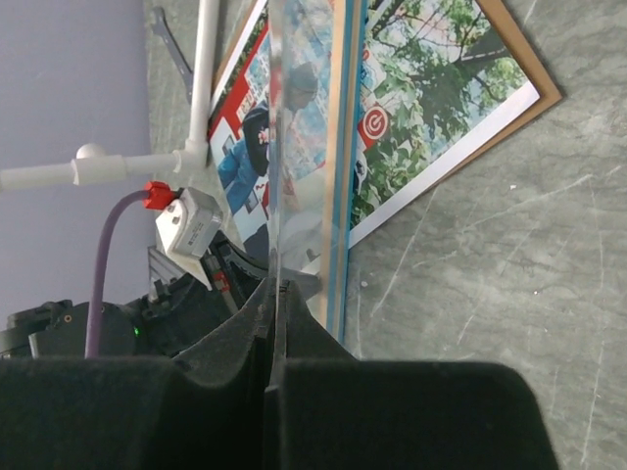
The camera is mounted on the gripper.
<question>Compute the depth difference, the brown backing board at (x=532, y=72) minus pixel (x=288, y=304). I need it in millimeters.</question>
<answer>Roughly 154 millimetres.</answer>
<question>Could you estimate how far pixel (x=540, y=357) is from the camera, in millimeters?</question>
<answer>About 296 millimetres.</answer>
<question>Distance of pixel (x=478, y=305) relative to the brown backing board at (x=532, y=72), in millimeters?</question>
<answer>I'd say 166 millimetres.</answer>
